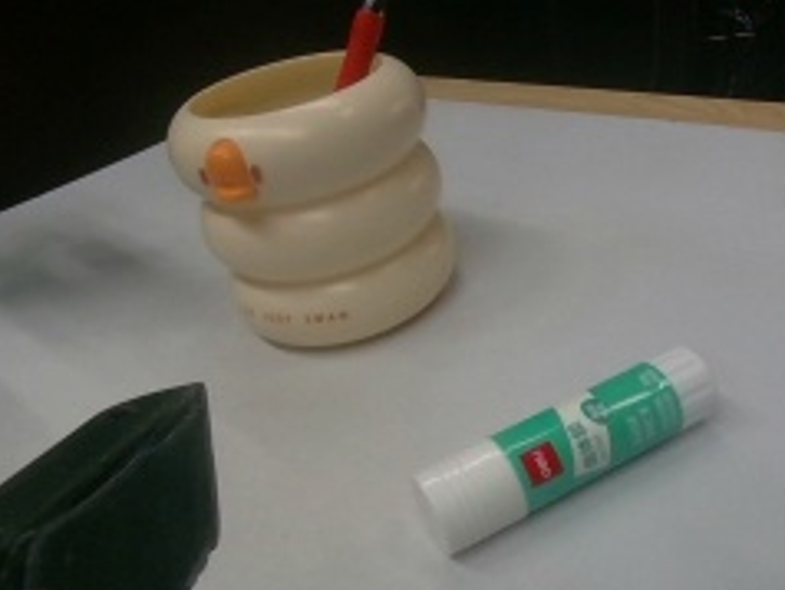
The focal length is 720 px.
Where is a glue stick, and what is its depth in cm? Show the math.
Location: (539, 459)
Edges: (433, 515), (708, 377)
Size in pixels = √((708 - 433)² + (515 - 377)²) = 308 px
Real size ≈ 9.4 cm
Depth = focal length × real size / size in pixels = 720 × 9.4 / 308 = 22.0 cm
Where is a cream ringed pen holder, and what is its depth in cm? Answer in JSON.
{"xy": [301, 153], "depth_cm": 24.9}
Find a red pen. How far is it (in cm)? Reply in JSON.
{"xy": [367, 21], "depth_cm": 28.6}
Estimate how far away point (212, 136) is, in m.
0.250
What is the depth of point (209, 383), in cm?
30.1
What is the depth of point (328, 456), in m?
0.253
